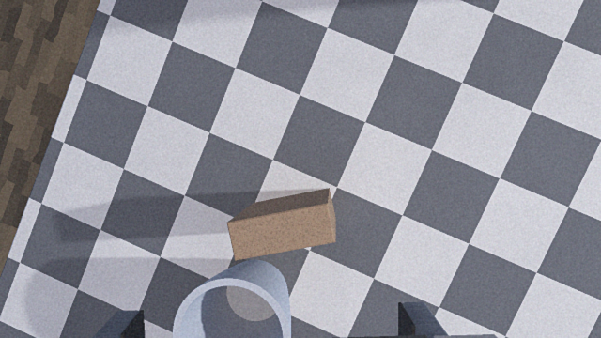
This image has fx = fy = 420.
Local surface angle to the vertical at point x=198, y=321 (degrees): 7°
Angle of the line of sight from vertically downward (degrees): 6°
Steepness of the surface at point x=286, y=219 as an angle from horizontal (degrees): 0°
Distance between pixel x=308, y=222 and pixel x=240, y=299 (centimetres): 13 centimeters
